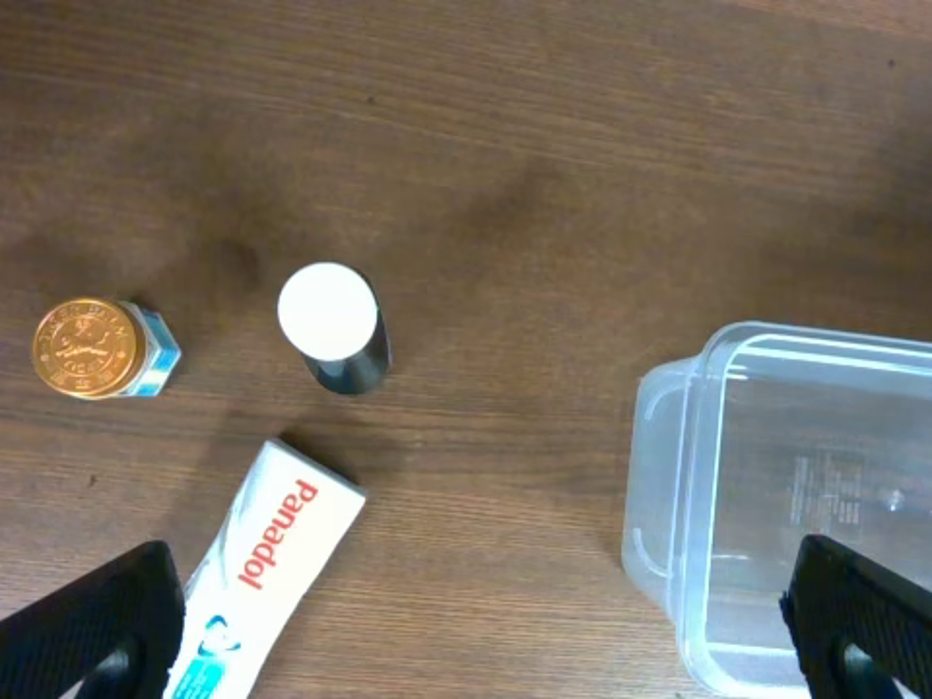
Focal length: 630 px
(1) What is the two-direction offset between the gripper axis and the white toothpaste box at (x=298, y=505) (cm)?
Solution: 8 cm left and 11 cm down
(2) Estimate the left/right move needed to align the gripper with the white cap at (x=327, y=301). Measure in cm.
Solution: 5 cm left
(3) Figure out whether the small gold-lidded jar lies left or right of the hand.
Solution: Left
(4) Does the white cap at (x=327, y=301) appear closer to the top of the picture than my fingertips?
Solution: Yes
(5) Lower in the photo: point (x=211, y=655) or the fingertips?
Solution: Point (x=211, y=655)
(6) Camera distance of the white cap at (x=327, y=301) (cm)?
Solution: Approximately 20 cm
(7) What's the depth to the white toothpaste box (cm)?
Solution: Approximately 27 cm
